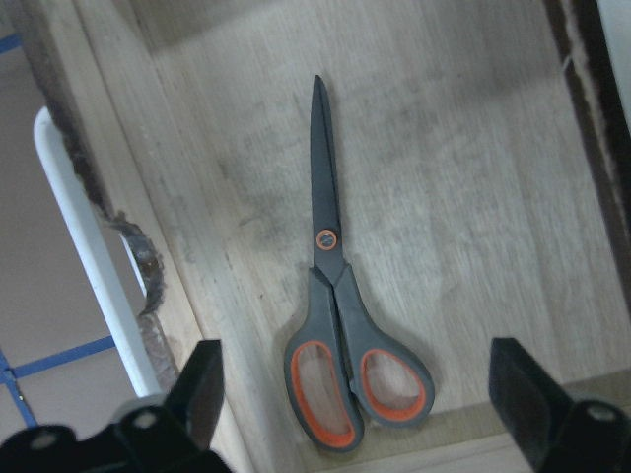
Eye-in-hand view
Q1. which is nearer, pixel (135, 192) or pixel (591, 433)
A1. Pixel (591, 433)

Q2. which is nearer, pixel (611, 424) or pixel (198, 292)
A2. Pixel (611, 424)

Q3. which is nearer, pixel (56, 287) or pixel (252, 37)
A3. Pixel (252, 37)

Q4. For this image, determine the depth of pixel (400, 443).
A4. 27.0 centimetres

